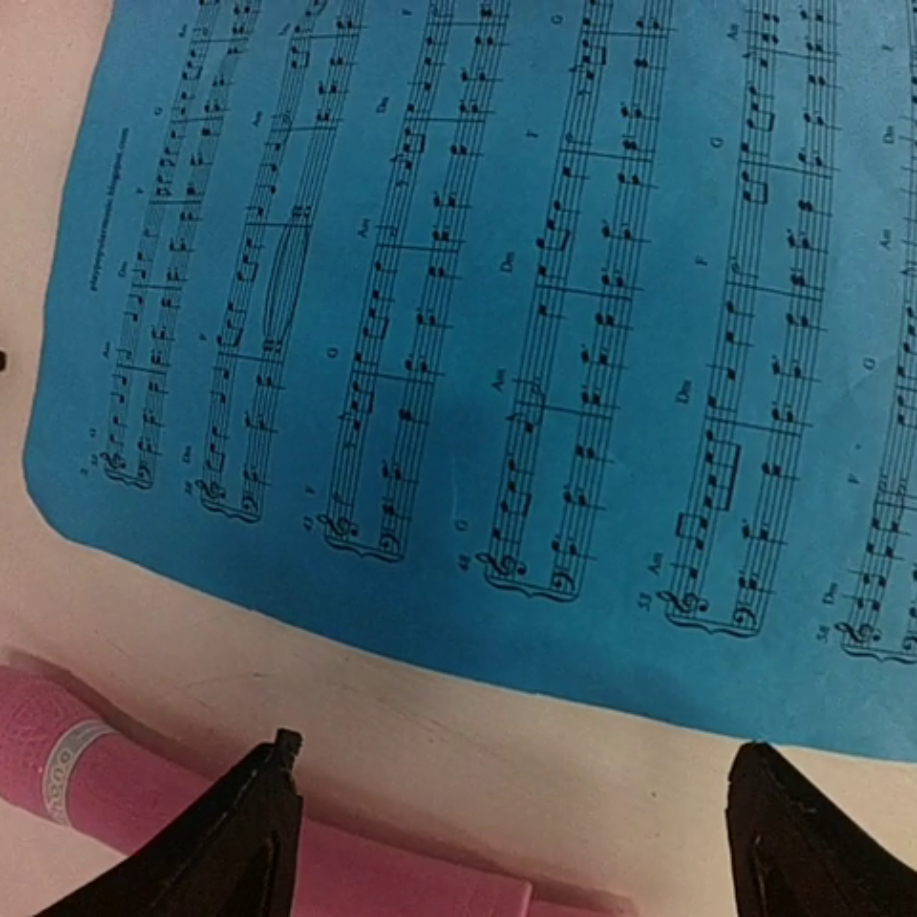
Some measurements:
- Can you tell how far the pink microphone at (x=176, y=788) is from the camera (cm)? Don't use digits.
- Fifteen centimetres.
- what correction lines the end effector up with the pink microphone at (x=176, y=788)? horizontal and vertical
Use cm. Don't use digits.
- Left: nine centimetres, down: six centimetres.
